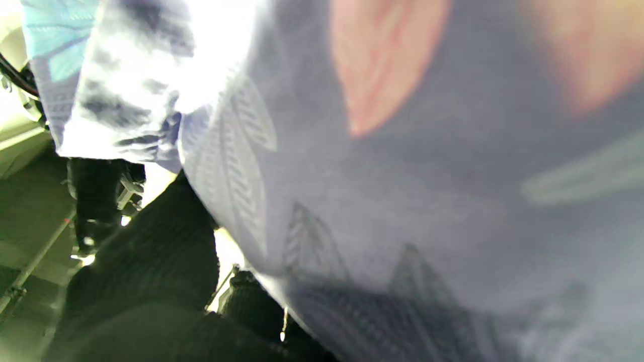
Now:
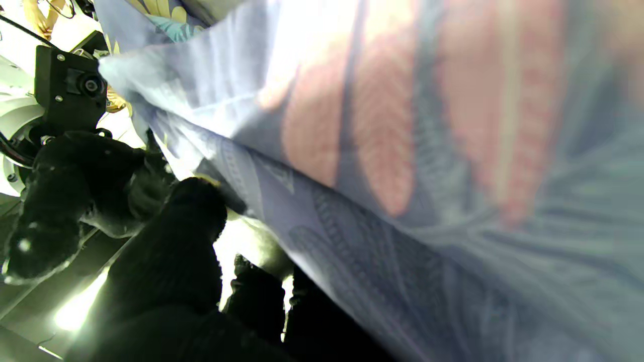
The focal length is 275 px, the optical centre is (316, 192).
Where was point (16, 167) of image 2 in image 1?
out of view
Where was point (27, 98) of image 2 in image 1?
out of view
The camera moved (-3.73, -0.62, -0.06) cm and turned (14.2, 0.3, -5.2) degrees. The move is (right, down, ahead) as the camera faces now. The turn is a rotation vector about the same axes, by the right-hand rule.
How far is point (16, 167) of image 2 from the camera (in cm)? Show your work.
In image 1: out of view, so can't triangulate
Depth by eye ≈ 18.3 cm
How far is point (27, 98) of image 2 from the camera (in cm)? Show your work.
In image 1: out of view, so can't triangulate
Depth by eye ≈ 19.8 cm
